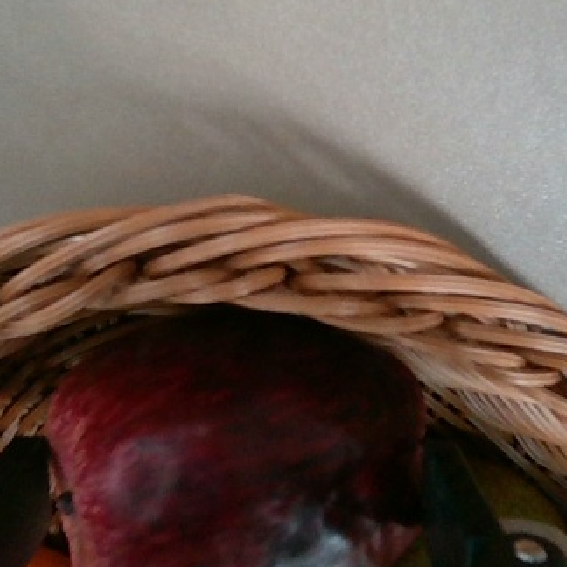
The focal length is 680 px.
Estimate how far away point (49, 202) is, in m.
0.178
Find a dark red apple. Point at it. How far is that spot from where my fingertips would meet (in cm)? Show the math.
Where the fingertips would meet: at (234, 482), depth ≈ 16.4 cm
Dark red apple: at (237, 473), depth ≈ 12.3 cm
Ahead = object depth - fingertip depth = 12.3 - 16.4 = -4.1 cm
Right of the fingertips ≈ 0.3 cm
Down from the fingertips ≈ -1.7 cm
Total distance = √(ahead² + right² + down²) = √((-4.1)² + 0.3² + (-1.7)²) = 4.4 cm
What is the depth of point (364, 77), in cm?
16.9
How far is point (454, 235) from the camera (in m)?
0.182
